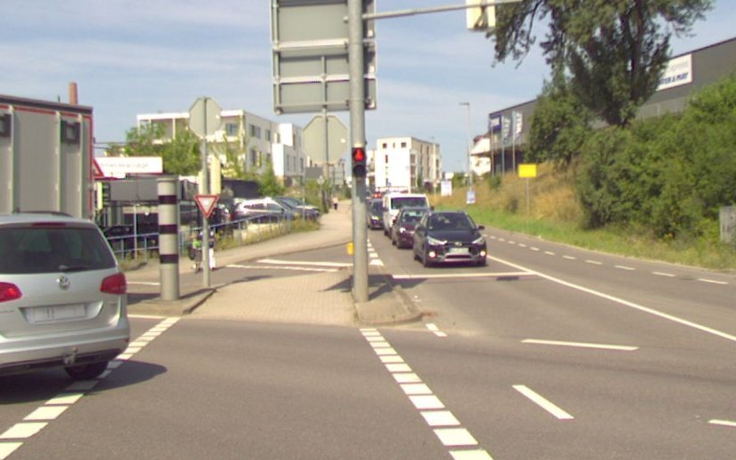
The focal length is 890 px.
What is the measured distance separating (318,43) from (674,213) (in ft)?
53.3

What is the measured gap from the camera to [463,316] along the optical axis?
15.1 metres

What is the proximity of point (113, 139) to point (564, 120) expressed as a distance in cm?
5008

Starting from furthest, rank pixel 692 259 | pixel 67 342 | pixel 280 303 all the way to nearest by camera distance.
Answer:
pixel 692 259
pixel 280 303
pixel 67 342

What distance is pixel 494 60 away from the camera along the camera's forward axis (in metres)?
46.2

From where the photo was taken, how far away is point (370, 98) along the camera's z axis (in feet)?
54.4

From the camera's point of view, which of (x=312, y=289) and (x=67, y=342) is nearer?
(x=67, y=342)

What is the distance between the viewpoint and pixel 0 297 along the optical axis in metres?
7.19

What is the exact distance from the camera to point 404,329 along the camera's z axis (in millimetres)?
13906

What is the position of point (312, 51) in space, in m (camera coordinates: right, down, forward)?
(-1.05, -3.25, 16.56)

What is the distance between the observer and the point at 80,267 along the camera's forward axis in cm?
744

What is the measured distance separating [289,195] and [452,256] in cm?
5375

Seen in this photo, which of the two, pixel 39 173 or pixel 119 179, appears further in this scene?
pixel 119 179

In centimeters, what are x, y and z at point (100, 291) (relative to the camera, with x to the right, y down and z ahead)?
(-228, 51, 754)

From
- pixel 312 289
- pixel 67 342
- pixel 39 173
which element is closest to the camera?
pixel 67 342

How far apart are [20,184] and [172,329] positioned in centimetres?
793

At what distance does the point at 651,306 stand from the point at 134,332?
10375 millimetres

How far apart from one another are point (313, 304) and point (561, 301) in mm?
4864

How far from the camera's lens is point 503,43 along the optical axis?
146 ft

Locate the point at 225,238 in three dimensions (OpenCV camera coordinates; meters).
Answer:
(-7.22, 0.39, 44.77)

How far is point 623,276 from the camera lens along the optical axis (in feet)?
71.7

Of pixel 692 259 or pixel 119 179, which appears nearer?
pixel 119 179

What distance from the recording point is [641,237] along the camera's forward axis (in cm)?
3090
